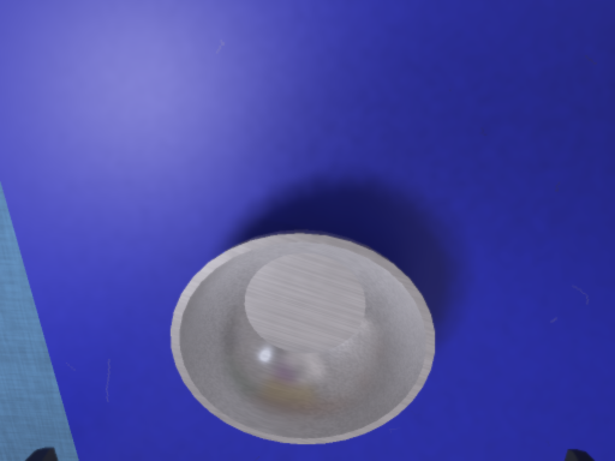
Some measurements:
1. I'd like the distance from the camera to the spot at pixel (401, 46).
18.1 centimeters.
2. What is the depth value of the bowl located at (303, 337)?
23.0 centimeters.
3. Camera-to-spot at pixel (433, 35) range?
18.0 centimeters.
